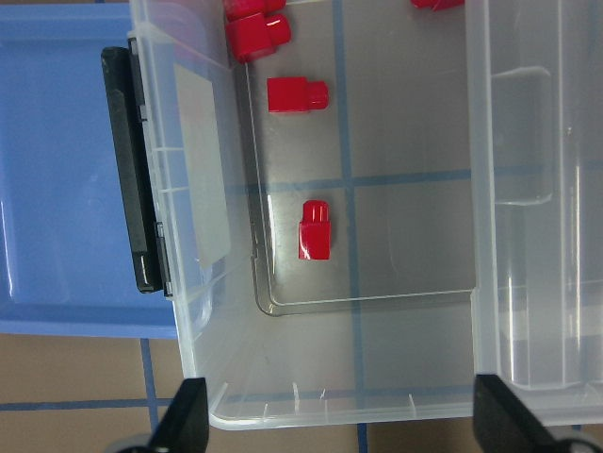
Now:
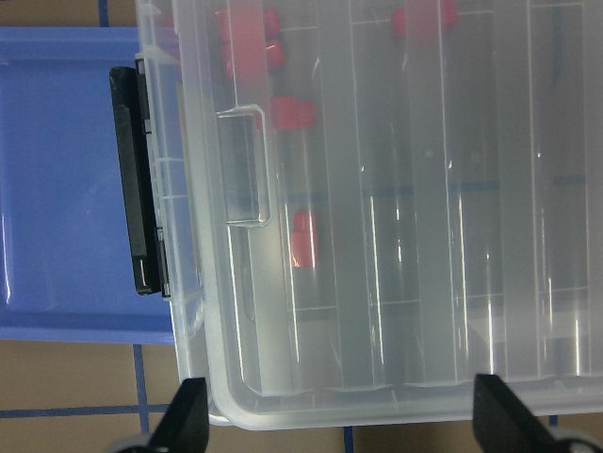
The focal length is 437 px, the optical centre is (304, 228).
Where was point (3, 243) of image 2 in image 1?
[3, 234]
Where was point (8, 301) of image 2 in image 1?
[11, 293]
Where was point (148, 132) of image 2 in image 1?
[144, 119]
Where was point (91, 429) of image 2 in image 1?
[100, 423]
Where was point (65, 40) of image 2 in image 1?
[59, 18]
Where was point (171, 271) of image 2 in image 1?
[172, 269]
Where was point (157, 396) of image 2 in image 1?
[166, 390]
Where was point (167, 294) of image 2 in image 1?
[169, 293]
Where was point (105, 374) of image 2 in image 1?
[112, 367]
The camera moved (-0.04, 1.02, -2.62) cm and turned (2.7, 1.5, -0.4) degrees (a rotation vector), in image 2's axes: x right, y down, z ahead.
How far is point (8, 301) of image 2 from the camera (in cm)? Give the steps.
Match in image 1: (11, 293)
Lens distortion: small
Without the rotation = (11, 293) rotated by (-2.7, -1.5, 0.4) degrees = (-9, 313)
Disparity in x = -9 − 8 = -17 px
Pixels from centre = -9 − 304 = -313 px
Depth = (focal length × move right − pixels from centre × move ahead) ÷ disparity = (437 × (-0.04) − (-313) × (-2.62)) ÷ (-17) = (-17.48 − 820.06) ÷ (-17) = -837.54 ÷ (-17) = 49.3 cm
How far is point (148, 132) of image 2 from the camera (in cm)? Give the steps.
Match in image 1: (144, 119)
Lens distortion: small
Without the rotation = (144, 119) rotated by (-2.7, -1.5, 0.4) degrees = (133, 139)
Disparity in x = 133 − 148 = -15 px
Pixels from centre = 133 − 304 = -171 px
Depth = (focal length × move right − pixels from centre × move ahead) ÷ disparity = (437 × (-0.04) − (-171) × (-2.62)) ÷ (-15) = (-17.48 − 448.02) ÷ (-15) = -465.5 ÷ (-15) = 31.0 cm
